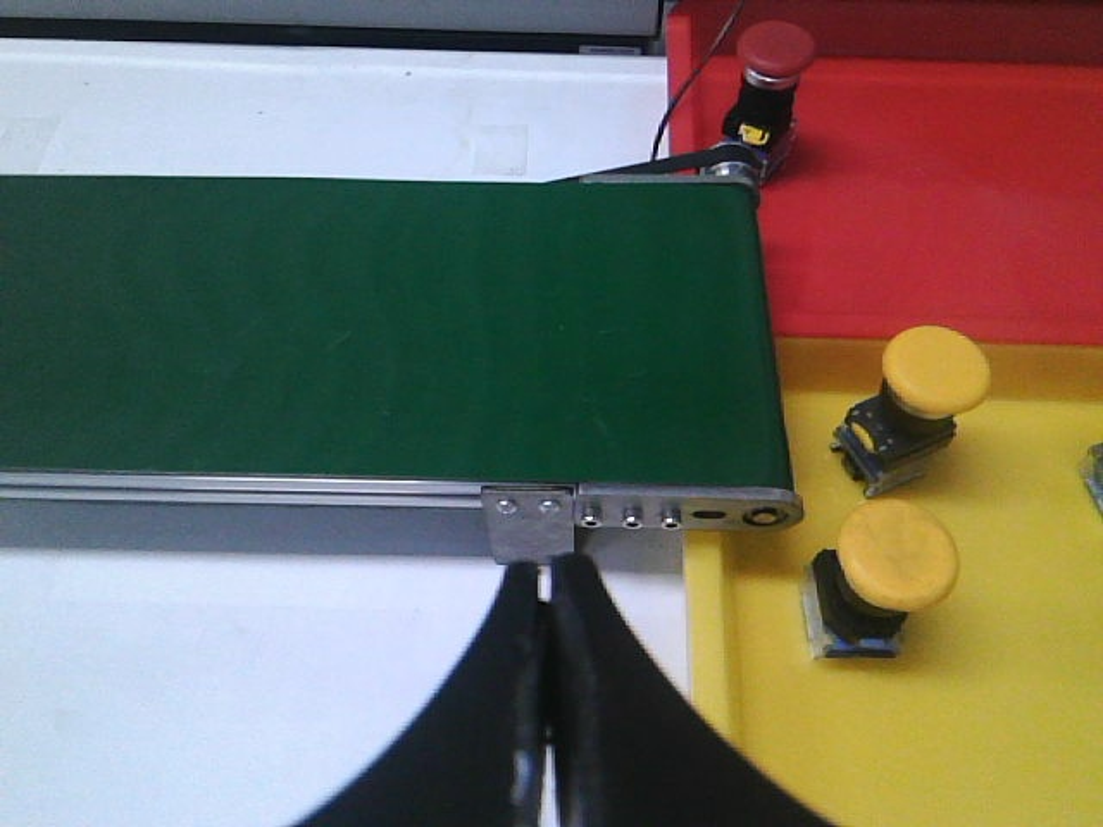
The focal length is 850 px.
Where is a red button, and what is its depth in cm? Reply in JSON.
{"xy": [776, 47], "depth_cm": 41.4}
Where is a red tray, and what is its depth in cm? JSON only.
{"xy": [936, 197], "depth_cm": 46.2}
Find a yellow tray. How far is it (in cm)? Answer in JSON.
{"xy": [971, 731], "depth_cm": 31.7}
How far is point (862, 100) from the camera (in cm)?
50.5
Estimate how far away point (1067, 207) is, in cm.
45.7
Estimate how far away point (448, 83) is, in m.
0.526
